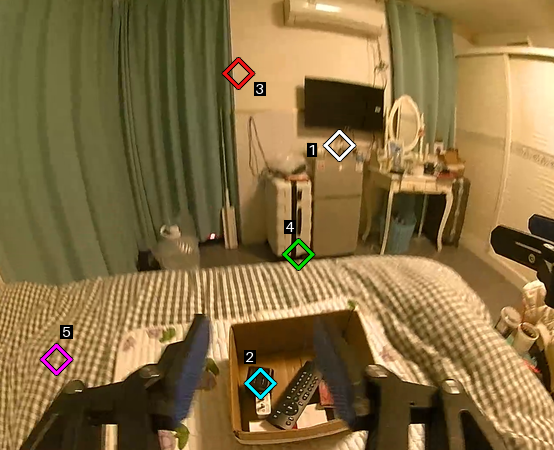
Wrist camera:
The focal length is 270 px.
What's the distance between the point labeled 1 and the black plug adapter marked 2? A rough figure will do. 2.1 m
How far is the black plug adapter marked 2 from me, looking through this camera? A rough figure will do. 0.4 m
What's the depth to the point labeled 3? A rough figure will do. 1.9 m
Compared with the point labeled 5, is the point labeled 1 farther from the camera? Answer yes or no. Yes
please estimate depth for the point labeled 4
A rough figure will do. 2.1 m
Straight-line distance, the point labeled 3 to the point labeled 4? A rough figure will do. 1.5 m
